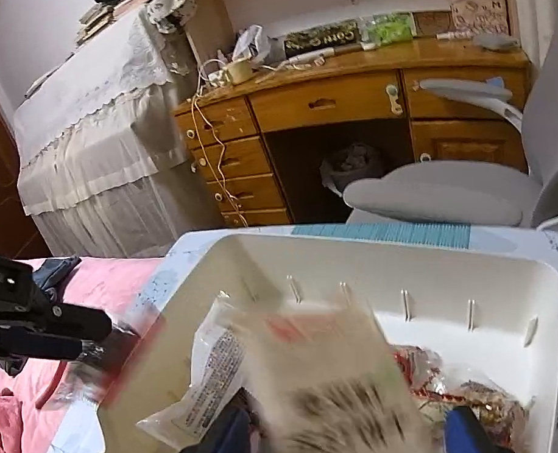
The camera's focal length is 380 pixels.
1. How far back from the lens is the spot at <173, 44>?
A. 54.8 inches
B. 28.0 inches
A. 54.8 inches
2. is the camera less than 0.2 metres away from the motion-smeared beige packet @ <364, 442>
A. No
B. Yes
B. Yes
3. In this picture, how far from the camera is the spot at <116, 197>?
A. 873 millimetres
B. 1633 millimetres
B. 1633 millimetres
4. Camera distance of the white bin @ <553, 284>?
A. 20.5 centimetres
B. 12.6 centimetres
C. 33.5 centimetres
A. 20.5 centimetres
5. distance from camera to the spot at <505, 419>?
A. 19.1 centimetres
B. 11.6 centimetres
A. 19.1 centimetres
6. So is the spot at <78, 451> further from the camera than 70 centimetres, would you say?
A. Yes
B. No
B. No
